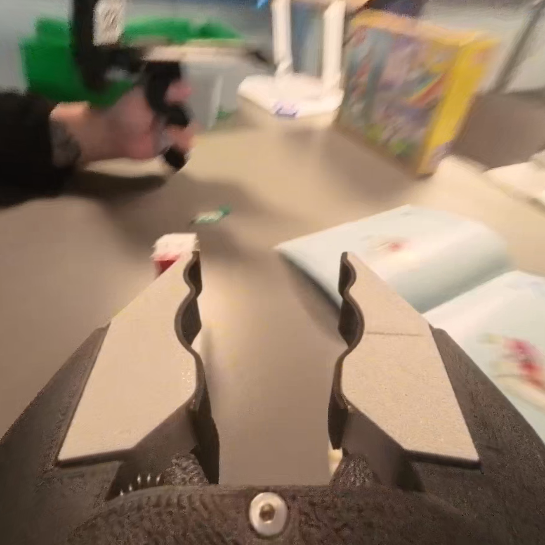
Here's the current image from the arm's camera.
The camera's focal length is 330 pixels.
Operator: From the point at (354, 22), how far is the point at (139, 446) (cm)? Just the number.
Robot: 56.9
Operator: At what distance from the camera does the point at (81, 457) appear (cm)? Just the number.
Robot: 6.0
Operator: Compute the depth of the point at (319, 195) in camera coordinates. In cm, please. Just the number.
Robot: 38.3
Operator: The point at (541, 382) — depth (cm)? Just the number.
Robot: 21.1
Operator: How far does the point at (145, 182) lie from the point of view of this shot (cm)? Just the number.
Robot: 38.1
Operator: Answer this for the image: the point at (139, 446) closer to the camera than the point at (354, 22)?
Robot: yes
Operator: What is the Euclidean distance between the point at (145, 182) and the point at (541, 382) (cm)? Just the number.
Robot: 39.9
